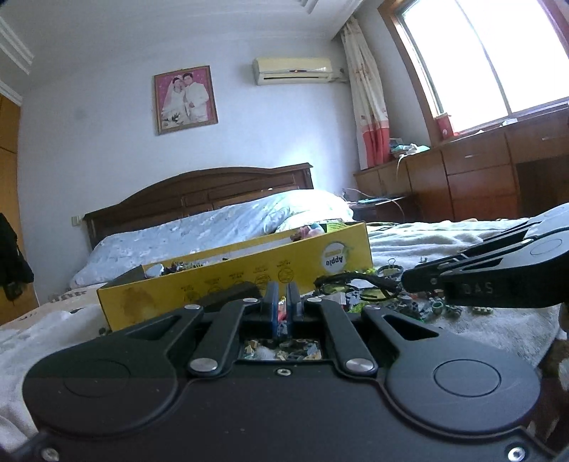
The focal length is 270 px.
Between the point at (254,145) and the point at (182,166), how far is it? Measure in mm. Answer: 679 millimeters
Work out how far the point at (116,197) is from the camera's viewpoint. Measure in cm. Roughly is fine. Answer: 202 centimeters
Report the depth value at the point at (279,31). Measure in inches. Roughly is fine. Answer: 93 inches
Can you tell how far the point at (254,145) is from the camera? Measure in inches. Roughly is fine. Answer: 93 inches
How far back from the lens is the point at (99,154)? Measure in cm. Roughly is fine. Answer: 197 centimeters
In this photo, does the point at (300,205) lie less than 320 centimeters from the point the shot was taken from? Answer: Yes
